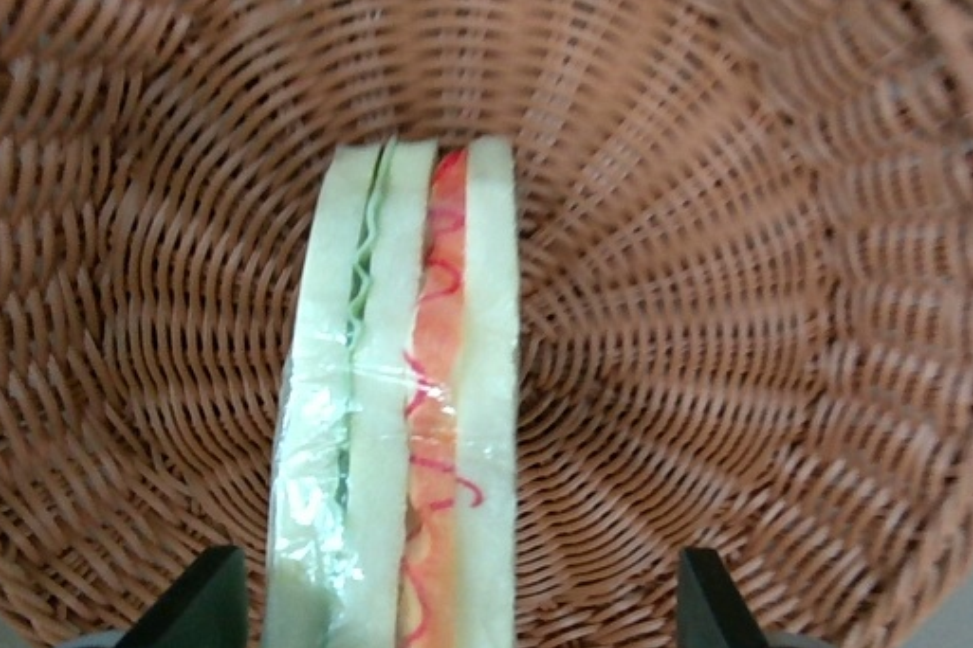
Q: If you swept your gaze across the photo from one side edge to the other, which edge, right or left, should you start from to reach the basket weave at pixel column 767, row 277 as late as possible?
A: Left
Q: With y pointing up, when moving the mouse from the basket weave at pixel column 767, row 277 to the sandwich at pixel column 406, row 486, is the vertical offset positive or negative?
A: Negative
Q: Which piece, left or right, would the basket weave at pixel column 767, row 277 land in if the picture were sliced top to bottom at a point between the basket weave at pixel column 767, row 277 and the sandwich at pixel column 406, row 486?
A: Right
